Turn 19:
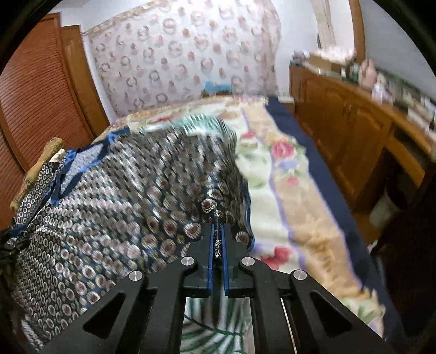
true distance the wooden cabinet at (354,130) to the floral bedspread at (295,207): 82.9 centimetres.
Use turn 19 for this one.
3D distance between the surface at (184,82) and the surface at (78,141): 133.6 centimetres.
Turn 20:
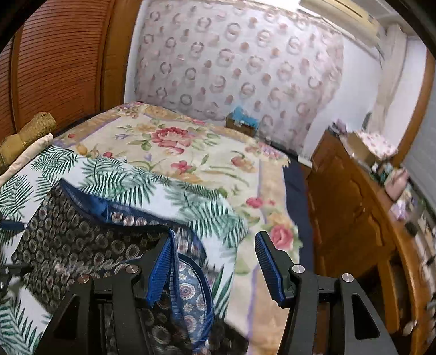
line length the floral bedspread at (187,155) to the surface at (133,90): 167.4 centimetres.
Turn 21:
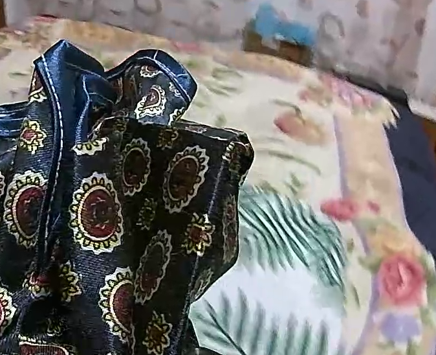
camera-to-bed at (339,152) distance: 101.4 centimetres.
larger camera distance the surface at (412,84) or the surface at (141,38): The surface at (412,84).
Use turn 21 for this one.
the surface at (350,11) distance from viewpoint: 177.9 centimetres.
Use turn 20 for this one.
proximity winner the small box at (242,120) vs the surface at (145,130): The surface at (145,130).
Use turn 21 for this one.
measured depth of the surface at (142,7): 196.6 centimetres.
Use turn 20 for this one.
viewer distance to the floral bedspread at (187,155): 93.7 centimetres.
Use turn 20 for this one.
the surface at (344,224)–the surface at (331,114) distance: 125.8 centimetres.
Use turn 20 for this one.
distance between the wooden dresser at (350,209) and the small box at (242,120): 129.5 centimetres.
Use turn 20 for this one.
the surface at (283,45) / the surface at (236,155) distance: 135.2 centimetres.
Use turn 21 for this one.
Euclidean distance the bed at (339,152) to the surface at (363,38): 111.1 centimetres.
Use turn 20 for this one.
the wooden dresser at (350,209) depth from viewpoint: 98.2 centimetres.
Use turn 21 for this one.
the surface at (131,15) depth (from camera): 200.0 centimetres.
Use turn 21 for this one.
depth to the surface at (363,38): 183.5 centimetres.
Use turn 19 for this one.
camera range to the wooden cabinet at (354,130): 78.2 centimetres.
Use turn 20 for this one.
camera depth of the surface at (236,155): 108.0 centimetres.
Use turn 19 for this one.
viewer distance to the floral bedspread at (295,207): 49.3 centimetres.
